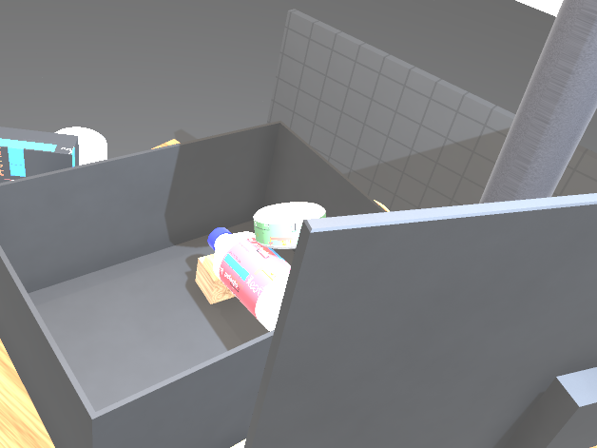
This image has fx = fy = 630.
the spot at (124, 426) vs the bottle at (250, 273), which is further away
The bottle at (250, 273) is further.

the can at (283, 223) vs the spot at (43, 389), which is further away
The can at (283, 223) is further.

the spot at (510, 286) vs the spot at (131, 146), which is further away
The spot at (131, 146) is further.

